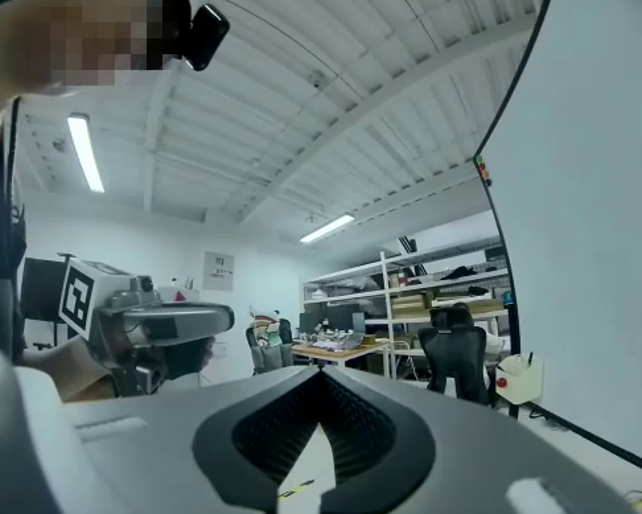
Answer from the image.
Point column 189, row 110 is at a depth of 1.38 metres.
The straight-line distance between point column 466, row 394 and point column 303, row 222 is 3.33 metres.
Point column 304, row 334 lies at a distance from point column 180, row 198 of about 2.85 metres.
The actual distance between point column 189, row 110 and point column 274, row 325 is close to 2.29 metres.
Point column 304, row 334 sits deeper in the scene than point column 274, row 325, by 0.92 metres.
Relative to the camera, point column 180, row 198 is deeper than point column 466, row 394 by 1.59 metres.
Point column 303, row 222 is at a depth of 3.63 metres.
